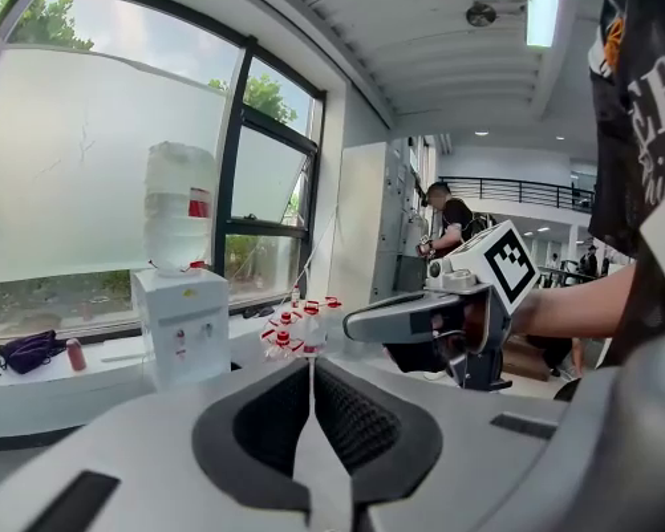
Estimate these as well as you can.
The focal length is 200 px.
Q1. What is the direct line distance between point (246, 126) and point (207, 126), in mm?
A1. 301 millimeters

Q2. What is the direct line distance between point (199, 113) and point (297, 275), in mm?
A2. 1633 millimeters

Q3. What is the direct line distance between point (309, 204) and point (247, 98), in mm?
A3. 1076 millimeters

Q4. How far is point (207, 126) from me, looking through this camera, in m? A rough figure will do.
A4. 1.01 meters

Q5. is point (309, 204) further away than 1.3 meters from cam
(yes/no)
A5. yes

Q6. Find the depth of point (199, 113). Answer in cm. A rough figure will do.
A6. 94 centimeters

